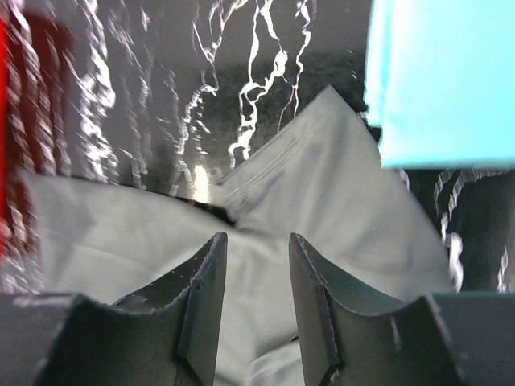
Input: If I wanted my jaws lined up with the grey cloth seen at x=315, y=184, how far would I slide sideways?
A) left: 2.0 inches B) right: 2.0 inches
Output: B
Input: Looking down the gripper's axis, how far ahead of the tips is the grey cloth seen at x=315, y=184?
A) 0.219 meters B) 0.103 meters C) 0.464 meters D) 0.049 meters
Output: B
